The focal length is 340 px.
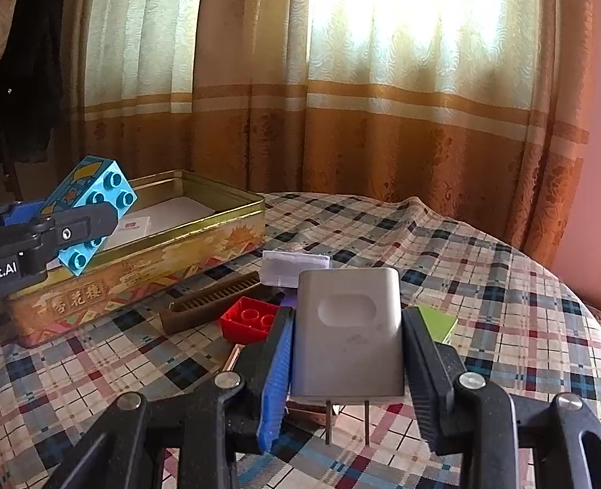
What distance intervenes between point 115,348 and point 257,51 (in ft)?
2.606

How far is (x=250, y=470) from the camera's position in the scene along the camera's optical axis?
14.1 centimetres

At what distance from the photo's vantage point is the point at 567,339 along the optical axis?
196mm

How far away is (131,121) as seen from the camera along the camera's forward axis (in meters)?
1.078

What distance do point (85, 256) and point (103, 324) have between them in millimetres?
104

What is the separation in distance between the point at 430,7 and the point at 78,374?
0.818m

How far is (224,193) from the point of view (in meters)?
0.411

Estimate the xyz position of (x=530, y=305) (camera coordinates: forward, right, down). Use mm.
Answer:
(247, 203, 57)

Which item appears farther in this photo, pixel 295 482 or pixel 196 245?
pixel 196 245

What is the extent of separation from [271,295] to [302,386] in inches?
7.27

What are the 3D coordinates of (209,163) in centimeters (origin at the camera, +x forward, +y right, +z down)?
(84.2, -24.3, -20.8)

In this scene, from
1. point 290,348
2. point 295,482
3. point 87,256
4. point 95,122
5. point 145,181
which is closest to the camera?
point 290,348

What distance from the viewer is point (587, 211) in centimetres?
58.7

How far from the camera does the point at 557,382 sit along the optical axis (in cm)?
16.2

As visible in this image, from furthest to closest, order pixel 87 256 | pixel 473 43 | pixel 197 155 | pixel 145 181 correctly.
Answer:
pixel 197 155
pixel 473 43
pixel 145 181
pixel 87 256

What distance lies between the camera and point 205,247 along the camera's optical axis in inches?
12.08

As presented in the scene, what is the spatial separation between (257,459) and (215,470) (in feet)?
0.388

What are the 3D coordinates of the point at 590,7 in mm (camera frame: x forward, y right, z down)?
(324, 522, -445)

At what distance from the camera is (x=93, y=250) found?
0.167 meters

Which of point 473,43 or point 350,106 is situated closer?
point 473,43

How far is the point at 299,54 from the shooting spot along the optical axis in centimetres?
70.5

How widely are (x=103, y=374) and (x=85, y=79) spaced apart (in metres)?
1.498
